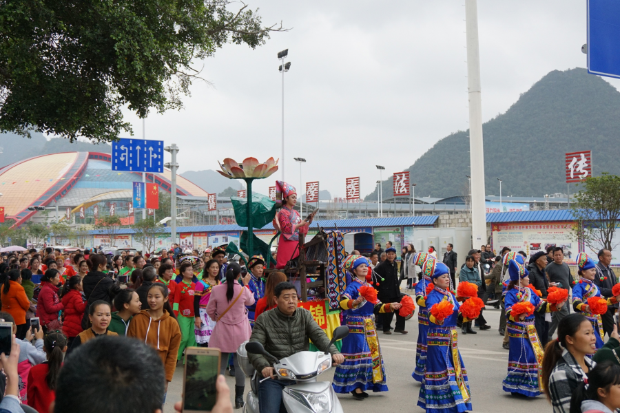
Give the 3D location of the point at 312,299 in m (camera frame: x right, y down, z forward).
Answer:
(0.04, 1.39, 8.42)

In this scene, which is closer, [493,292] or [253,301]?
[253,301]

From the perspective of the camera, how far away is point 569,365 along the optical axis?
3408mm

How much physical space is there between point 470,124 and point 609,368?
19.6 meters

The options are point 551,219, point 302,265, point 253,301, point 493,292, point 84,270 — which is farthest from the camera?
point 551,219

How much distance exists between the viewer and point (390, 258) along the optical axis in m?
12.1

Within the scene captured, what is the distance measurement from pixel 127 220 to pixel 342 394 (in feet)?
180

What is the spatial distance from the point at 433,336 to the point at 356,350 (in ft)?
3.58

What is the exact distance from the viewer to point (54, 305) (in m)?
8.05

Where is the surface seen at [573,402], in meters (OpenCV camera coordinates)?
(1.45, 1.07, 3.10)

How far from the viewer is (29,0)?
7.39m

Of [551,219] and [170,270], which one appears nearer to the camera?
[170,270]

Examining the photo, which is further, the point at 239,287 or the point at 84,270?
the point at 84,270

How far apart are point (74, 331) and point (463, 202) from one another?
5438 cm

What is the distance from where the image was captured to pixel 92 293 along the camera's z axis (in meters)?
6.96

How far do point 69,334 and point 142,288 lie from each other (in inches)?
41.6

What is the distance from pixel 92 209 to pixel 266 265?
238 feet

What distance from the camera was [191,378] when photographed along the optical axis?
210 cm

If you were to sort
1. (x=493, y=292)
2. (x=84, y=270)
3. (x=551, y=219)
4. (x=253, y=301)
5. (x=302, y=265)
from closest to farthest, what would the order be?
(x=253, y=301) < (x=302, y=265) < (x=84, y=270) < (x=493, y=292) < (x=551, y=219)

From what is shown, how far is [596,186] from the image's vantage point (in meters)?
18.5

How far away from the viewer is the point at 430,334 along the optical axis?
616cm

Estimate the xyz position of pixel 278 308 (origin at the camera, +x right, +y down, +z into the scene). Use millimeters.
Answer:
(-260, 848, 4688)

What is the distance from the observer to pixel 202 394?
201 cm
